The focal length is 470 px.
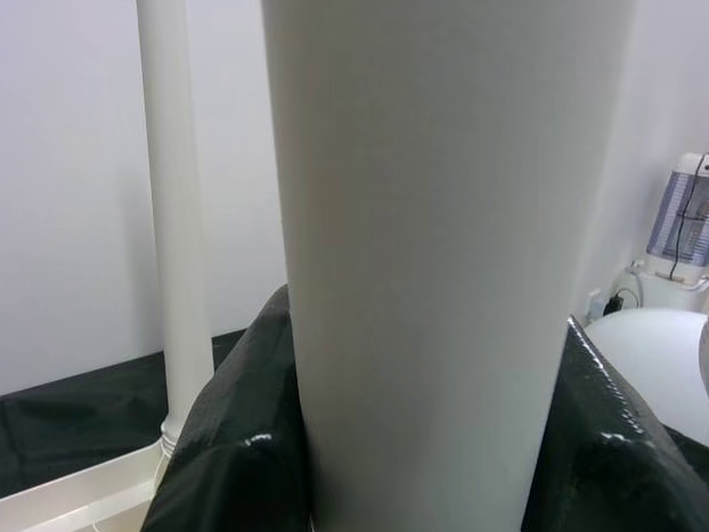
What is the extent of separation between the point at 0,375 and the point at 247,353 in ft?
1.585

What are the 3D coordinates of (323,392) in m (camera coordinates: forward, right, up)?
(0.058, -0.004, -0.016)

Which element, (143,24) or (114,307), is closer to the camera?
(143,24)

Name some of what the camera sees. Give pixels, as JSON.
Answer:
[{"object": "held leg", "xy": [436, 239]}]

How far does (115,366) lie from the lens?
19.57 inches

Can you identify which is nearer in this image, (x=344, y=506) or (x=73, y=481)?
(x=344, y=506)

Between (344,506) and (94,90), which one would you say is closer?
(344,506)

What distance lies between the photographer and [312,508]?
6.6 cm

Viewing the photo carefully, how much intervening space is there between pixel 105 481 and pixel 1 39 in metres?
0.340

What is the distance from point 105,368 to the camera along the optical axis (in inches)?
19.33

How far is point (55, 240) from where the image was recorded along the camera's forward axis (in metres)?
0.422

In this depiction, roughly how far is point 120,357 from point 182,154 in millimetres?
312

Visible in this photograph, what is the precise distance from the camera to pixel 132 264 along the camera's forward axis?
475mm

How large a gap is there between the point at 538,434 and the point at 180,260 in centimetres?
28.2

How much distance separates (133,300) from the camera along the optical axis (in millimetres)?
488

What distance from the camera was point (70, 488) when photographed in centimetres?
34.1

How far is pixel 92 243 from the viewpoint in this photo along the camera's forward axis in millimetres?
443

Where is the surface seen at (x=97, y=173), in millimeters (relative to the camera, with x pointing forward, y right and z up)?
(424, -234, 84)
